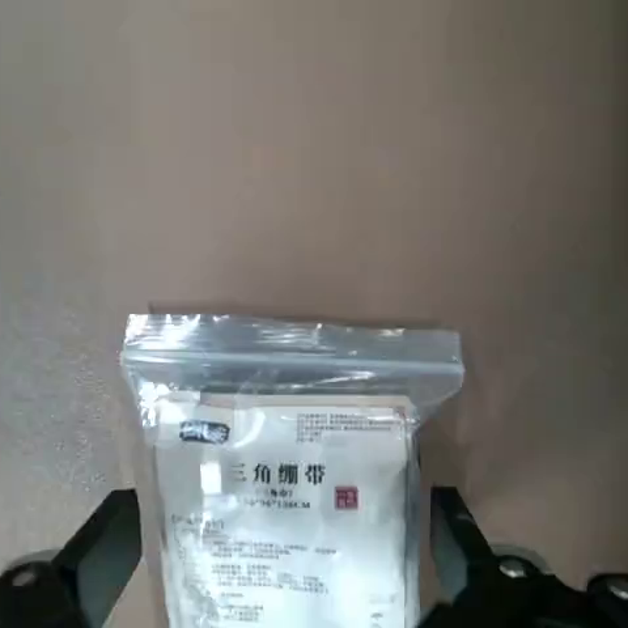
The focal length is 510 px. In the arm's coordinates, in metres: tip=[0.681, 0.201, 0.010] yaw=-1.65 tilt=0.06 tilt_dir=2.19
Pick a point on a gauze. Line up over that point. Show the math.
Gauze: pixel (291, 486)
Going straight down, the gripper lands at: (289, 493)
Offset right in the image ≈ 0.002 m
Offset up in the image ≈ 0.012 m
Image right, in the arm's axes = (cos(yaw), sin(yaw)) = (cos(-1.65), sin(-1.65)) = (-0.079, -0.997)
Image up, in the arm's axes = (-sin(yaw), cos(yaw)) = (0.997, -0.079)
Move = offset right × image right + offset up × image up = 0.002 × (-0.079, -0.997) + 0.012 × (0.997, -0.079) = (0.012, -0.003) m
New position = tip + move = (0.681, 0.201) + (0.012, -0.003) = (0.693, 0.198) m
Distance to move = √(0.012² + (-0.003)²) = 0.012 m
Lined up to begin with (within 0.02 m)? 0.012 < 0.02, so yes
